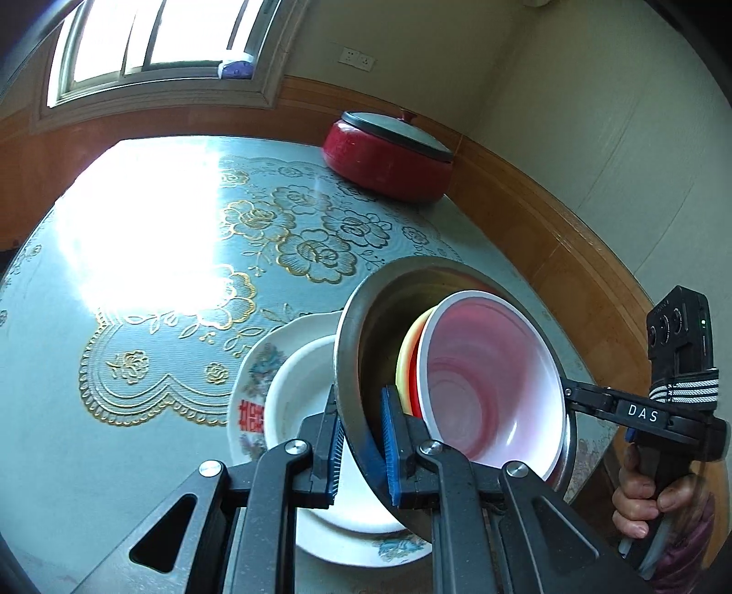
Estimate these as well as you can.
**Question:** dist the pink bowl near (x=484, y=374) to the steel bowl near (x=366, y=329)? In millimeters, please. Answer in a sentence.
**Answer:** The pink bowl near (x=484, y=374) and the steel bowl near (x=366, y=329) are 99 mm apart.

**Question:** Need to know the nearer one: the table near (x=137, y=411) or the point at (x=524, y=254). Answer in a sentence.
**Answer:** In the comparison between the table near (x=137, y=411) and the point at (x=524, y=254), the closer to the camera is the table near (x=137, y=411).

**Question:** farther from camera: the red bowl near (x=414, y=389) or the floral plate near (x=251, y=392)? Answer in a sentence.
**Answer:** Of the red bowl near (x=414, y=389) and the floral plate near (x=251, y=392), the more distant from the viewpoint is the floral plate.

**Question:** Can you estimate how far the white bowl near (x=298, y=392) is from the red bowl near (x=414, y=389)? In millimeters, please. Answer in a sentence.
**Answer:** The distance separating the red bowl near (x=414, y=389) and the white bowl near (x=298, y=392) is roughly 104 mm.

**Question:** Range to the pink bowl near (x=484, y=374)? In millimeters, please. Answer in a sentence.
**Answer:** From the lens, the pink bowl near (x=484, y=374) is about 178 mm away.

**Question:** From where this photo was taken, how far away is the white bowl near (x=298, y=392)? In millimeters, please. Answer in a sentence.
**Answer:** From the lens, the white bowl near (x=298, y=392) is about 188 mm away.

